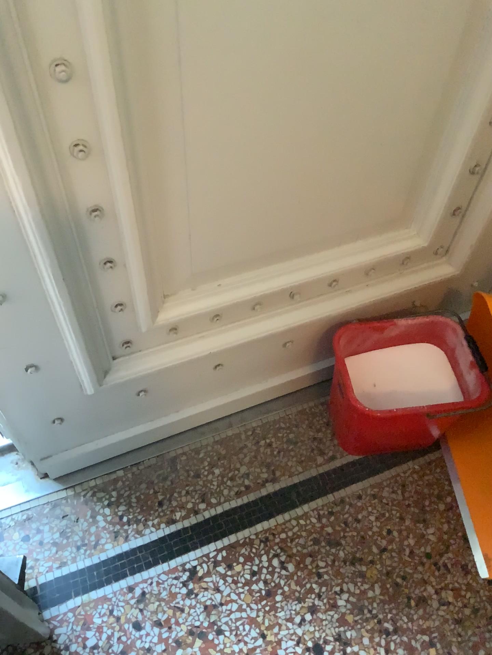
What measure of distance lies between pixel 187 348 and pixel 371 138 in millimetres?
515

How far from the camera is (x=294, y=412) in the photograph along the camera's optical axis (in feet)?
4.54

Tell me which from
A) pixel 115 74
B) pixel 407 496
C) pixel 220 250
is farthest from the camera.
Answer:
pixel 407 496

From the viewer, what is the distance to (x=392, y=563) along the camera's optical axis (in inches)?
45.9

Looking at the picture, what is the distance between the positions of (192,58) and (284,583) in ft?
3.27

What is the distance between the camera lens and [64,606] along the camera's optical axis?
3.62ft

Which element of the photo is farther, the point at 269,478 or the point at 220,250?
the point at 269,478

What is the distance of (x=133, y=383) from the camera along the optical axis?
3.70ft

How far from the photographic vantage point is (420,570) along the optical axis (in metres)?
1.16

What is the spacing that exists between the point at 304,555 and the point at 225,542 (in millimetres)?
173

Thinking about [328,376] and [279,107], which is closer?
[279,107]

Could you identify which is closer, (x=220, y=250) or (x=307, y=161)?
(x=307, y=161)

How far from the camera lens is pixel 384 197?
102cm

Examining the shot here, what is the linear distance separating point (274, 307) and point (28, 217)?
556 millimetres

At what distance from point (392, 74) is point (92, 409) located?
838 mm

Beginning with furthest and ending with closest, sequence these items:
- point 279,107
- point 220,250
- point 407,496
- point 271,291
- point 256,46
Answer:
point 407,496 > point 271,291 > point 220,250 > point 279,107 > point 256,46

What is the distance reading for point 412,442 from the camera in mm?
1264

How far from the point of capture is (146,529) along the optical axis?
119 cm

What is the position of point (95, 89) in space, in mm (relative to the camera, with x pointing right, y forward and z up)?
(-175, 636, 270)

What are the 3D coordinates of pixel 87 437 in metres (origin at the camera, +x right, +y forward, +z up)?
(-0.35, 1.21, -0.26)

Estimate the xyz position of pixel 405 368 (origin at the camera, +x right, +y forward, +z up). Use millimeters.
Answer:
(378, 1288, -113)

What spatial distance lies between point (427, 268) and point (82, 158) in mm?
825

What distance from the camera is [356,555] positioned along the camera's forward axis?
3.84 ft
